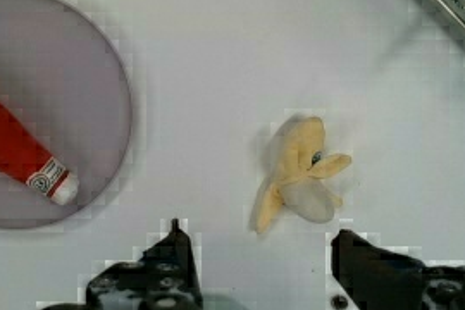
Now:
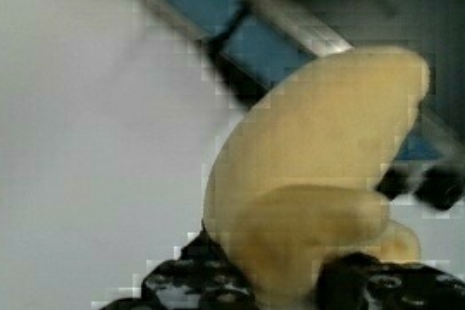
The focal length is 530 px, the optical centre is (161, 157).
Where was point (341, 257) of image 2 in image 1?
on the gripper
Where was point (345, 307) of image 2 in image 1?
on the gripper
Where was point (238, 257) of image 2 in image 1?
on the gripper
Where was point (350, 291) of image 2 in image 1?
on the gripper
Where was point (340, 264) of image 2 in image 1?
on the gripper
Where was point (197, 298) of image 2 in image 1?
on the gripper
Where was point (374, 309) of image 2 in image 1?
on the gripper
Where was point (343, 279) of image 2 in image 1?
on the gripper
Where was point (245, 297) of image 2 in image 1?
on the gripper
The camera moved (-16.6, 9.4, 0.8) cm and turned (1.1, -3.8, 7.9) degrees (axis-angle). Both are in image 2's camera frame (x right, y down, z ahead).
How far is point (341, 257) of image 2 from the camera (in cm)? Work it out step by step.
Match in image 1: it moves with the camera, so can't triangulate
Depth by eye: about 14.6 cm
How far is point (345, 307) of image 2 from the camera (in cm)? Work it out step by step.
Match in image 1: it moves with the camera, so can't triangulate
Depth by eye: about 14.1 cm
